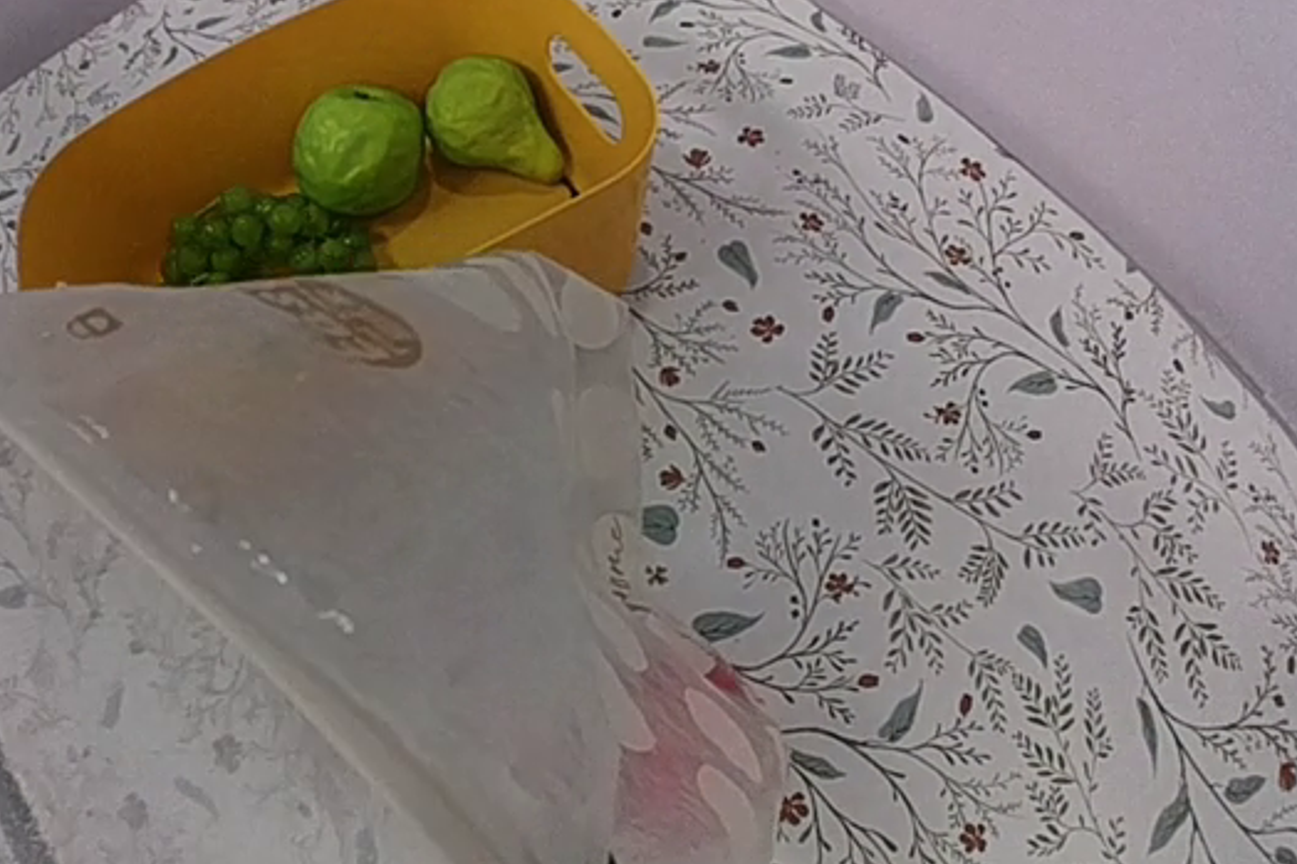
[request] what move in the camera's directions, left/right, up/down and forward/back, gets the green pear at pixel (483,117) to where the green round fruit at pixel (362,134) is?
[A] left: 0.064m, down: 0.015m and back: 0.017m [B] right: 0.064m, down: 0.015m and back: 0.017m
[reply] [A] left: 0.064m, down: 0.015m and back: 0.017m
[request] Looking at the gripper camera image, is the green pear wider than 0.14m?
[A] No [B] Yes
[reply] [A] No
